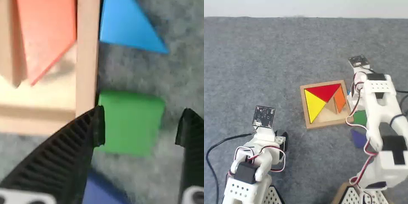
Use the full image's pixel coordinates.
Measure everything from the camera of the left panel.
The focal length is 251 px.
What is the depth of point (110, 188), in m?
0.161
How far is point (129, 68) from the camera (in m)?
0.136
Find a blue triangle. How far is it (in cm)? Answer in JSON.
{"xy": [125, 23], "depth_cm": 12.1}
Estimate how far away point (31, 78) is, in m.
0.134
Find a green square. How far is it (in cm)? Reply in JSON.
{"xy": [130, 122], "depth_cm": 13.9}
